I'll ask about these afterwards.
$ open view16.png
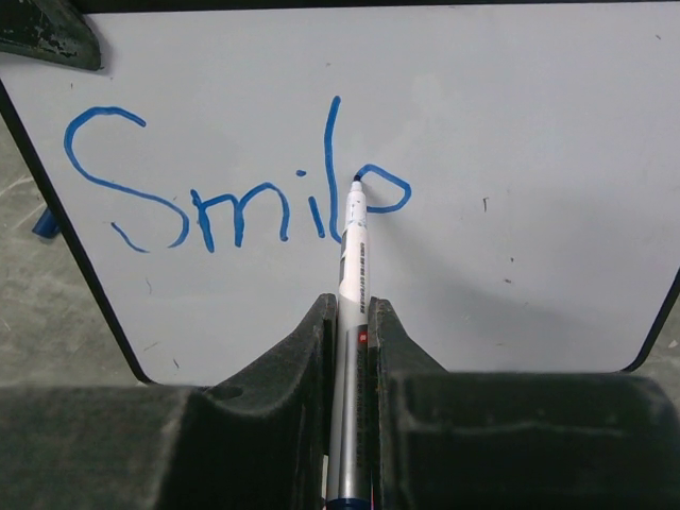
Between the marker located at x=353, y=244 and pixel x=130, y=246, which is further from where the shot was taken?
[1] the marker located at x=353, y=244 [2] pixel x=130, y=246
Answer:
[2]
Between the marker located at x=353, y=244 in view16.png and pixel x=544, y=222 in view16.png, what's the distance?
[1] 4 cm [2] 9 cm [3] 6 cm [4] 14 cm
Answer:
[2]
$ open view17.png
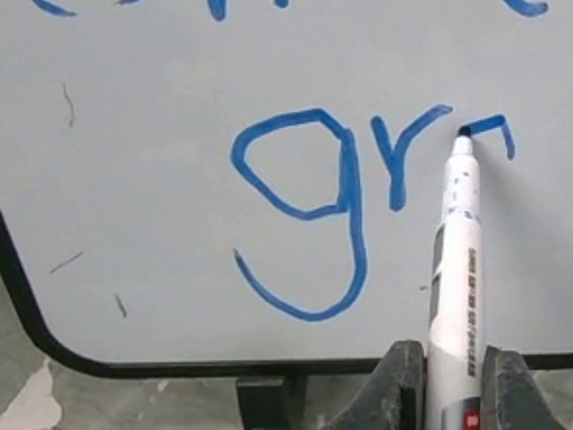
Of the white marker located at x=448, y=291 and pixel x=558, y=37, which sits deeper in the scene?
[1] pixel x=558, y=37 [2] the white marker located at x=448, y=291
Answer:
[1]
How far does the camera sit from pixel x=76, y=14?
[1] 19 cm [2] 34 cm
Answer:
[1]
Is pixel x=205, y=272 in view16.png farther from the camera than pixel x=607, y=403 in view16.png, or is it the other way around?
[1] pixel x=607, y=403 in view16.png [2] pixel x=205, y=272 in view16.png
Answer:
[2]
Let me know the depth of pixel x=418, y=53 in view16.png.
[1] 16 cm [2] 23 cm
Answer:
[1]
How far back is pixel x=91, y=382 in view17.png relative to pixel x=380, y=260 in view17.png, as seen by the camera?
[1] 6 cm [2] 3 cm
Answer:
[1]
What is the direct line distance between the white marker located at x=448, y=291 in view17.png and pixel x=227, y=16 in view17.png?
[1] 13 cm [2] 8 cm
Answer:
[2]
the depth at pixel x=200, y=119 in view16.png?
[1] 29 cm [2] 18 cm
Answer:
[2]
